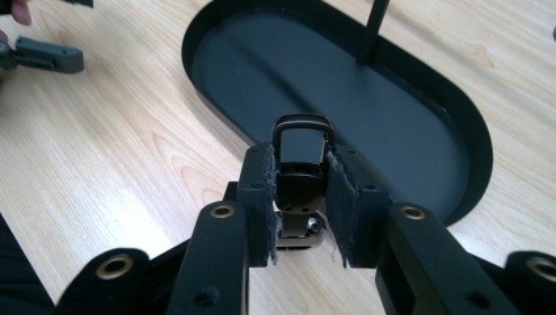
I want to know how far the point at (x=163, y=230) is from the camera. In inches, please.
9.1in.
I want to know how far the tray @ (x=459, y=124) is from the camera. In inches, please.
9.8in.
I want to know how far the point at (x=37, y=15) is from the camera. In inches, please.
13.1in.
I want to know how far the point at (x=63, y=34) is from the camera. In inches, please.
12.6in.
I want to know how far the point at (x=122, y=148) is from the camera. In inches, please.
10.3in.
I want to know how far the point at (x=164, y=54) is from the camera. In inches, please.
12.0in.
